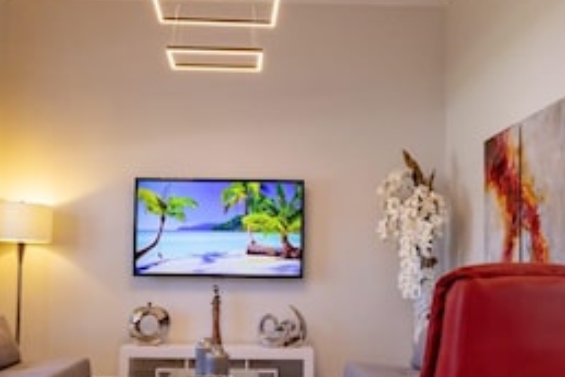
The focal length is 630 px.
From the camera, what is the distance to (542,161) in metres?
3.76

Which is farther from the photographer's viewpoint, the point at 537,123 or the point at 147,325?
the point at 147,325

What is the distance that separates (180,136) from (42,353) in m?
2.22

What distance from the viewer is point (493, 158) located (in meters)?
4.52

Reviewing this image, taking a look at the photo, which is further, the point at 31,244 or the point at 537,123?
the point at 31,244

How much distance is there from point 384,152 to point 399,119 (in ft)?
1.08

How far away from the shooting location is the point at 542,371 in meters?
1.59

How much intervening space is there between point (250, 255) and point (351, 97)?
5.49 ft

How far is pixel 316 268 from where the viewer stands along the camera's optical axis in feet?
18.2

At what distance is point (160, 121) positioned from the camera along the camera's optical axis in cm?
564

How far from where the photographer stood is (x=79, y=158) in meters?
5.55

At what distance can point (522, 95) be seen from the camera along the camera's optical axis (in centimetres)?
412

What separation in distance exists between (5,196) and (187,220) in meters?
1.59

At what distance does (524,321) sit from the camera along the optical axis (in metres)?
1.59

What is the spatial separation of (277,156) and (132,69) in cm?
149

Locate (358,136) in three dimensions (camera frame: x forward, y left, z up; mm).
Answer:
(5732, -661, 439)

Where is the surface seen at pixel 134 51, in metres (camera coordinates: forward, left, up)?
(5.69, 1.32, 1.19)

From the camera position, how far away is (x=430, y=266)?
5.18 metres

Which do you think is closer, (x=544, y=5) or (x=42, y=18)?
(x=544, y=5)

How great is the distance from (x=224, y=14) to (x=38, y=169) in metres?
2.16

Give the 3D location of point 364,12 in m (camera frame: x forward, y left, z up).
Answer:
(5.88, -0.72, 1.56)
